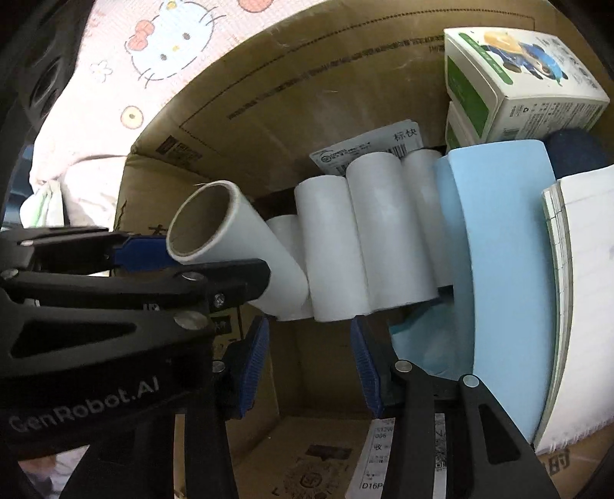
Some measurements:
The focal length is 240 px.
- Does the camera see pixel column 129, row 111 at a greater distance than pixel column 221, row 386? Answer yes or no.
- yes
- Please compare pixel column 242, row 385 and pixel column 416, row 420 and say which is nearer to the camera. Answer in a sentence.
- Measured from the camera, the closer of pixel column 242, row 385 and pixel column 416, row 420 is pixel column 416, row 420.
- I want to know how far pixel column 410, row 417 is from the camera. Roughly is fine. Answer in a sentence.
- From the viewpoint of this photo, pixel column 410, row 417 is 0.05m away.
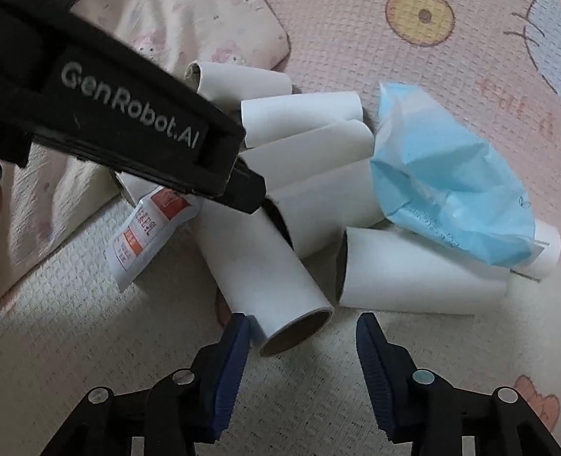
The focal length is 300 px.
- Does the camera see pixel column 231, row 339 at a greater distance than pixel column 227, row 410? Answer yes or no.
- yes
- Please compare pixel column 479, row 290 and pixel column 367, row 198 and say which is nearer to the camera. Answer in a sentence.
- Measured from the camera, the closer of pixel column 479, row 290 and pixel column 367, row 198 is pixel column 479, row 290.
- I want to know how far pixel column 213, row 434 is from the camera. Roughly is fine. Answer in a sentence.
- From the viewpoint of this photo, pixel column 213, row 434 is 0.06m away.
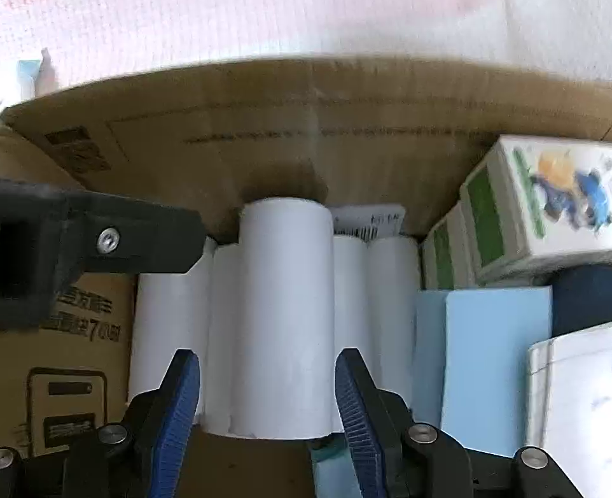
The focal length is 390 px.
- Does the camera see pixel column 126, row 3 at a greater distance than pixel column 395, row 484? Answer yes or no.
- yes
- Please compare pixel column 313, row 119 and pixel column 461, row 10 and say which is nearer to the camera. Answer in a sentence.
- Measured from the camera, the closer of pixel column 313, row 119 and pixel column 461, row 10 is pixel column 313, row 119.
- I want to know how far pixel column 311, row 30 is from the camera. Roughly is fine. Answer in a sentence.
- From the viewpoint of this photo, pixel column 311, row 30 is 0.35m away.
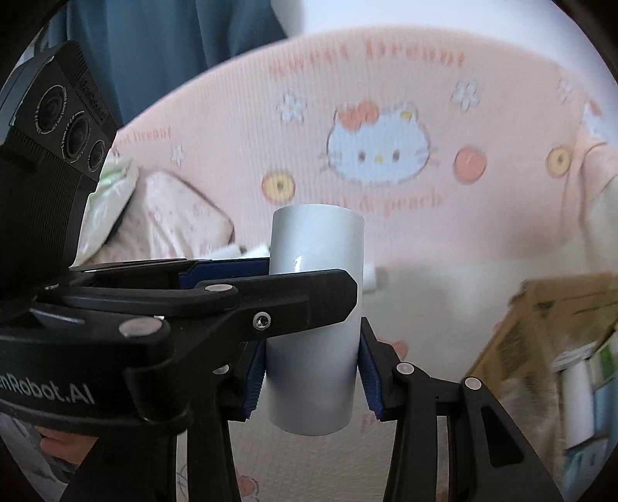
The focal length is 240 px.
- Does the camera see pixel column 343, row 89 at a greater distance than pixel column 297, row 365? Answer yes or no.
- yes
- Please compare pixel column 466, row 360 and pixel column 321, row 368 and say which is nearer to the camera. Answer in a sentence.
- Measured from the camera, the closer of pixel column 466, row 360 and pixel column 321, row 368 is pixel column 321, row 368.
- I want to know how far pixel column 377, row 387 is from the camera. Roughly is fine. Answer in a sentence.
- From the viewpoint of this photo, pixel column 377, row 387 is 0.07m away.
